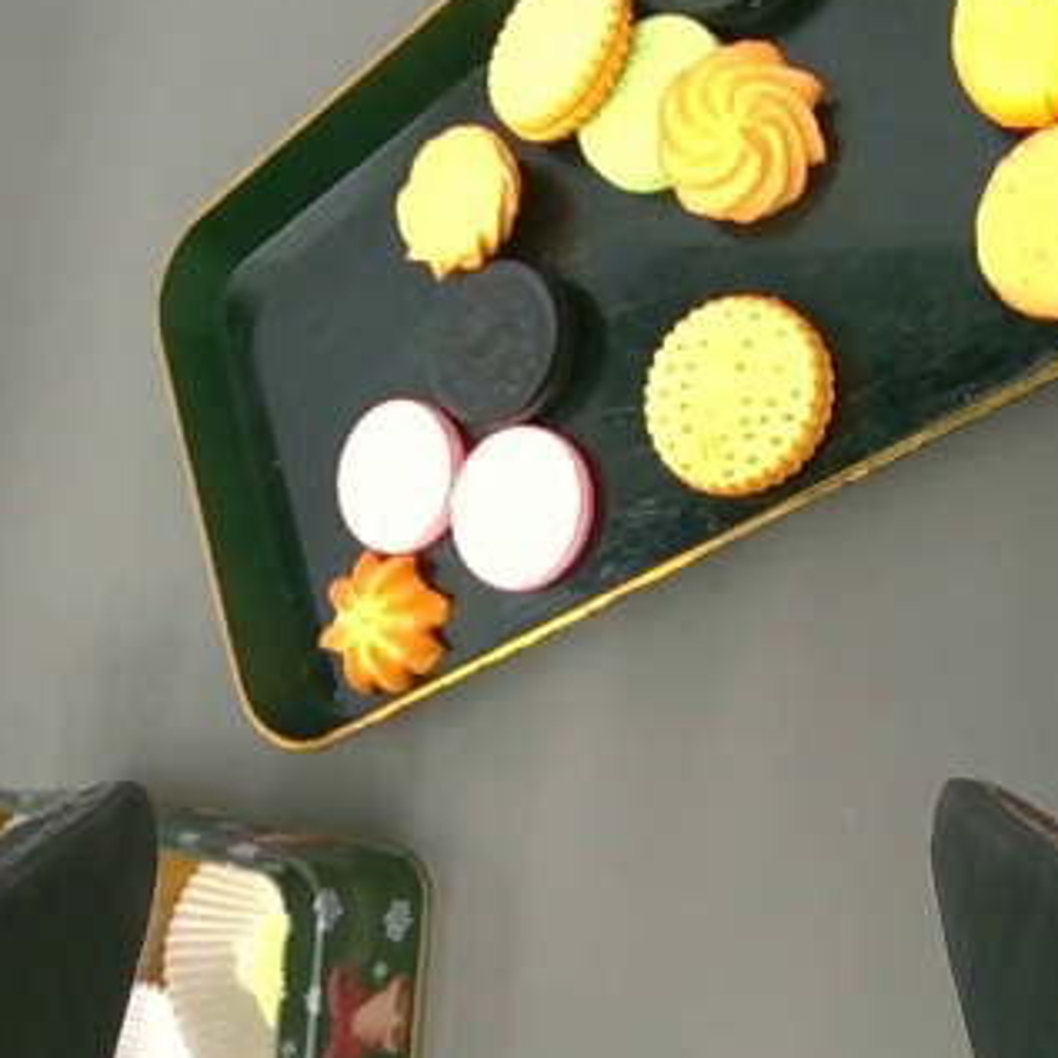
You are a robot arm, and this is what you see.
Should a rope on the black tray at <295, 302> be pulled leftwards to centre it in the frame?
no
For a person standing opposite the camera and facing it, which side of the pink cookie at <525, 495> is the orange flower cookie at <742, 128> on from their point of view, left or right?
left
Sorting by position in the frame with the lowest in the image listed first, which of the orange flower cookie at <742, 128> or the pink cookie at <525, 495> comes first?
the pink cookie
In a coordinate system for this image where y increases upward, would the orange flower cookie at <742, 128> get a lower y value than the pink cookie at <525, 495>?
no
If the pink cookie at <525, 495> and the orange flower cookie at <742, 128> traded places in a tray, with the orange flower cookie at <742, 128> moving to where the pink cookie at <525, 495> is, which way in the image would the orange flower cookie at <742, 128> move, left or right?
left
